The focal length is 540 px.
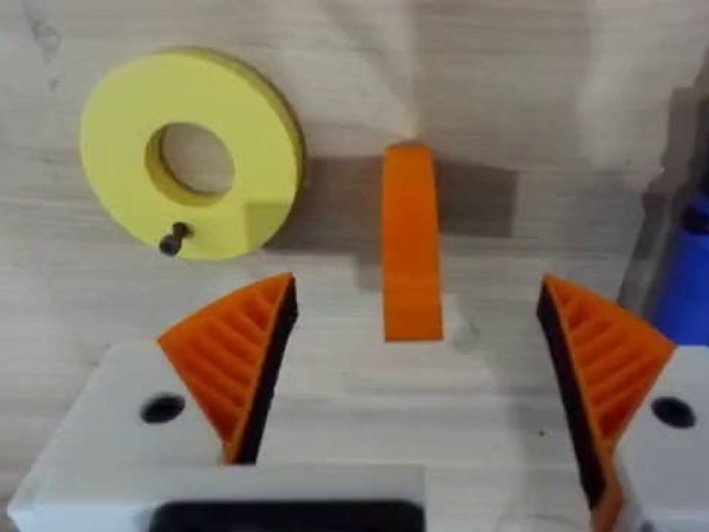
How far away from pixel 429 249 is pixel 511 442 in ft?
0.62

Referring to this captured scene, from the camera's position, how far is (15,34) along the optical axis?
0.23 metres

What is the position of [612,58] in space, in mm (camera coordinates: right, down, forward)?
(107, -86, 214)

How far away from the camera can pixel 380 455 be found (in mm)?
333

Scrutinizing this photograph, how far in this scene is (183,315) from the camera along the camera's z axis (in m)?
0.29

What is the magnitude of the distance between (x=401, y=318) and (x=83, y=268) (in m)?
0.18

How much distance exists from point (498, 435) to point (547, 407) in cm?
3.4

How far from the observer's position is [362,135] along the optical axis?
0.24m

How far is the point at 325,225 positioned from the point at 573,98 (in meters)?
0.12

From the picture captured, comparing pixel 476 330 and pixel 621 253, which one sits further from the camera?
pixel 476 330

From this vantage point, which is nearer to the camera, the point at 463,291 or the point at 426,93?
the point at 426,93

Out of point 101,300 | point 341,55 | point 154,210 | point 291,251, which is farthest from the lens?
point 101,300

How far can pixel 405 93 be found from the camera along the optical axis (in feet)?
0.75

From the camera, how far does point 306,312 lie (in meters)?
0.28

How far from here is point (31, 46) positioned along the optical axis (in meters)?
0.23

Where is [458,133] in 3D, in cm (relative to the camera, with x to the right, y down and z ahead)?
(4.6, -5.8, 23.4)

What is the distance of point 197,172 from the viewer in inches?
9.80

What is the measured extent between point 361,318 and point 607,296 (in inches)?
5.03

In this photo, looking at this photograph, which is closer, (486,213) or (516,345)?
(486,213)

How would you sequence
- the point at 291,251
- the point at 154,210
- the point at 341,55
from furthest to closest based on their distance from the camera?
the point at 291,251 → the point at 154,210 → the point at 341,55

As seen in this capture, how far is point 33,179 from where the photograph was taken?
259 mm

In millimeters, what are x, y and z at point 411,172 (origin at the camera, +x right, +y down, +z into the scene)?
(22, -36, 208)
